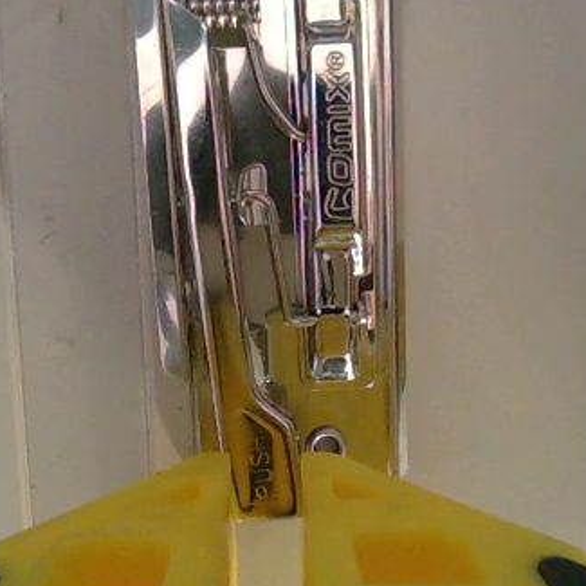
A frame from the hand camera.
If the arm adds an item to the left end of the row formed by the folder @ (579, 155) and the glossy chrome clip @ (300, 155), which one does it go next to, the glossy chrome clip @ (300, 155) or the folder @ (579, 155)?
the glossy chrome clip
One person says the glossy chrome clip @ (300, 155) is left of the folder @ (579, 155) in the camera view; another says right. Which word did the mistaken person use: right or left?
right
